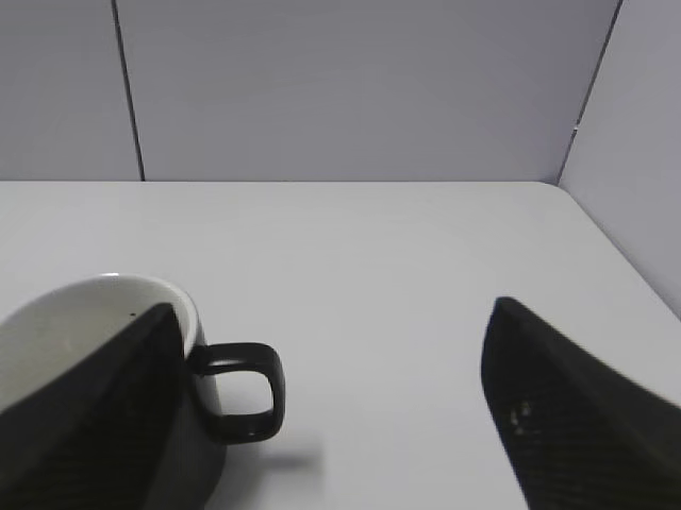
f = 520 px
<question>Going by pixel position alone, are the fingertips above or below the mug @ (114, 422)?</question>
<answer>Above.</answer>
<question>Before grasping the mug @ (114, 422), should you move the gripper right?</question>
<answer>No.</answer>
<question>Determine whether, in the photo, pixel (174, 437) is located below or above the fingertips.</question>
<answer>Below.</answer>
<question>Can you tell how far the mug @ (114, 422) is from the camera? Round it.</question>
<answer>Roughly 9 cm.</answer>
